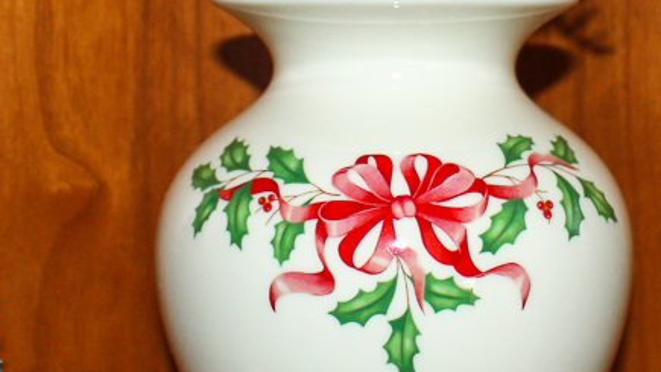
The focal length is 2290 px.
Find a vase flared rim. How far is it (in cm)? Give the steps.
Position in the image: (394, 8)
Edges: (215, 2), (570, 5)
Size in the image = sqrt((570 - 215)^2 + (5 - 2)^2) = 355 px
True size: about 9.7 cm
Distance from the camera = focal length * true size / size in the image = 2290 * 9.7 / 355 = 62.6 cm
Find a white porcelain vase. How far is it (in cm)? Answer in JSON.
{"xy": [394, 313], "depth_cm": 60.3}
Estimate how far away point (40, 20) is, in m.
0.694
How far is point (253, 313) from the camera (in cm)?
61.3
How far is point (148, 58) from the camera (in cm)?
71.9
